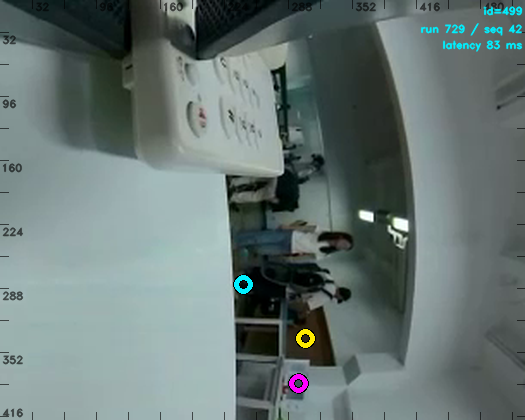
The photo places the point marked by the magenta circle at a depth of 7.9 feet.
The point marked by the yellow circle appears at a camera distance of 12.8 feet.
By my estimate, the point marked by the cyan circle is 12.3 feet from the camera.
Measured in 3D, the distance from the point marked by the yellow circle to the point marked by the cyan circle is 4.2 feet.
